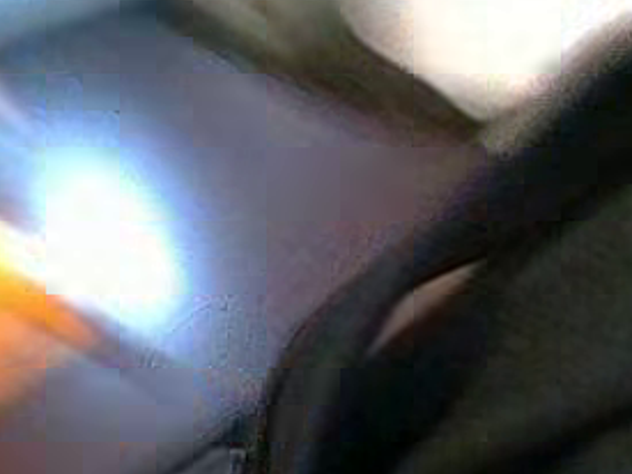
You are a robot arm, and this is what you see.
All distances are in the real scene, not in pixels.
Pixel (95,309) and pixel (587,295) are 36 cm apart.
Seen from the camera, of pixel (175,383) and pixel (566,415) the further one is pixel (175,383).
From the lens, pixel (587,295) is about 7 cm away.
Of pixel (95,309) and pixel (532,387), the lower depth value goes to pixel (532,387).
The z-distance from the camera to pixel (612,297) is 7 cm.
